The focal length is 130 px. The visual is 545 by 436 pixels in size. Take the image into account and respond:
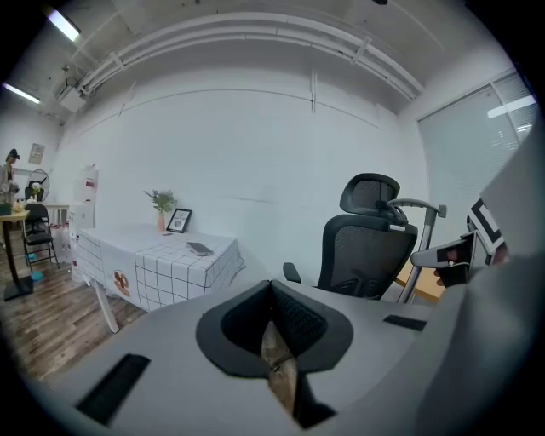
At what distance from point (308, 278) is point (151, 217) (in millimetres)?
1435

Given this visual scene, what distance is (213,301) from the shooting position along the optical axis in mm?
70

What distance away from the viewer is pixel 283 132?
3.141 feet

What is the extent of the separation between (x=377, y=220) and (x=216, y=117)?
4.397 feet

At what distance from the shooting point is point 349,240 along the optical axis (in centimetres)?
40.2

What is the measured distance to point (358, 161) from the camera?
1020 mm

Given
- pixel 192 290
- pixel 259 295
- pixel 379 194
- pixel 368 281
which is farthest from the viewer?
pixel 368 281

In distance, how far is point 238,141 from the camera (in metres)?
0.929

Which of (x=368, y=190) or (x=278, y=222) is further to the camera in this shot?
(x=278, y=222)

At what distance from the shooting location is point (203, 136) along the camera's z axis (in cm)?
89.9

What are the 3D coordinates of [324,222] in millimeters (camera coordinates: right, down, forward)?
(435, 30, 1008)

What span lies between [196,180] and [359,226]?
1088 millimetres

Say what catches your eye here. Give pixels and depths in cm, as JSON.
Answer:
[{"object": "checked-cloth table", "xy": [171, 264], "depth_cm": 36.4}]

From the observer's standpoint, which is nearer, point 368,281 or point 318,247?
point 368,281

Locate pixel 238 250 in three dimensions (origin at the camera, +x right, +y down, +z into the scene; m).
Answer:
(-0.255, 0.246, 0.961)

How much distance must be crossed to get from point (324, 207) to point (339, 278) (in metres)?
0.657

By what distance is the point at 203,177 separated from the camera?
918mm

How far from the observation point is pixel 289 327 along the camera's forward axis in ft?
0.253
